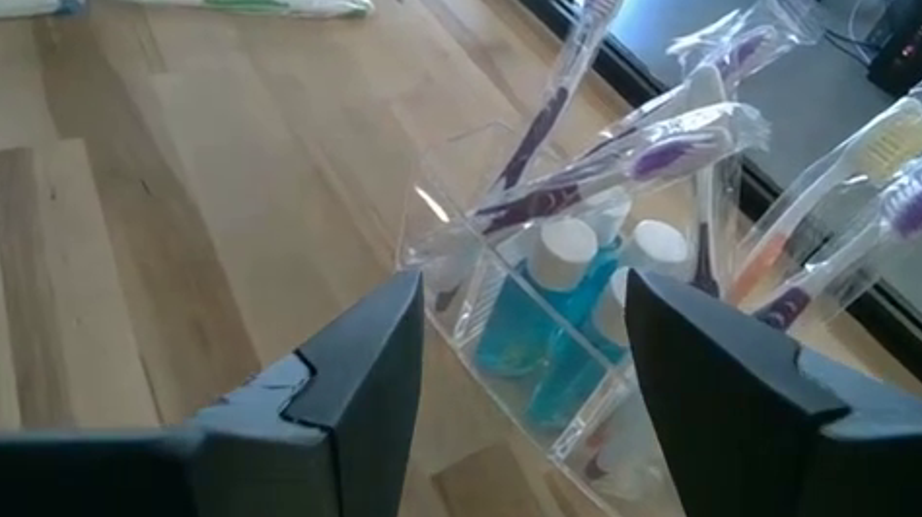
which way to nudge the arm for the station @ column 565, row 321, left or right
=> Right, as far as I can tell.
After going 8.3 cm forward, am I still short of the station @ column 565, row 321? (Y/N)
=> Y
